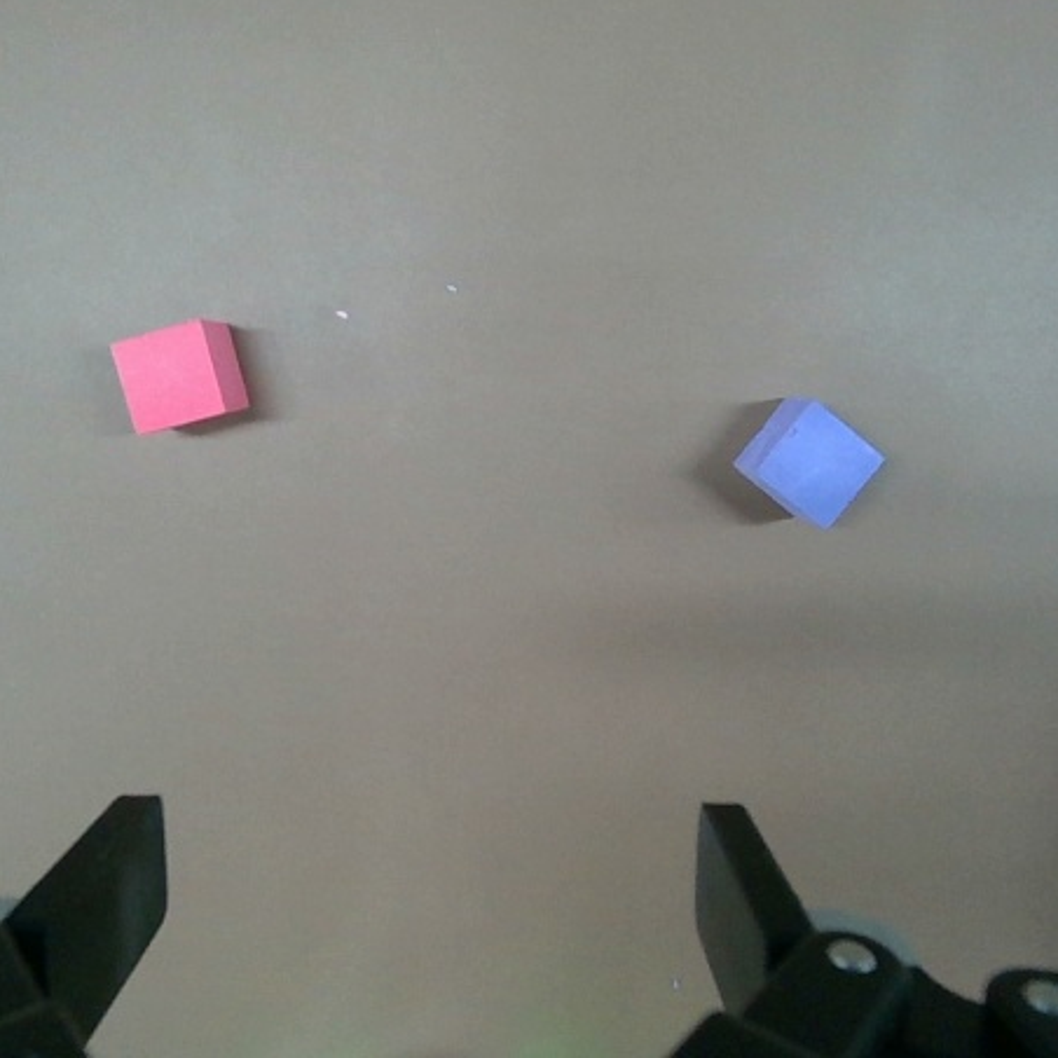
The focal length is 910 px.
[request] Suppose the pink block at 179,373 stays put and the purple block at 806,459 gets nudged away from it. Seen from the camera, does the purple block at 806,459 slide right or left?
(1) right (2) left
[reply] (1)
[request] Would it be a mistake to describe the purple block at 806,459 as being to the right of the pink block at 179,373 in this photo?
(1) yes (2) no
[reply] (2)
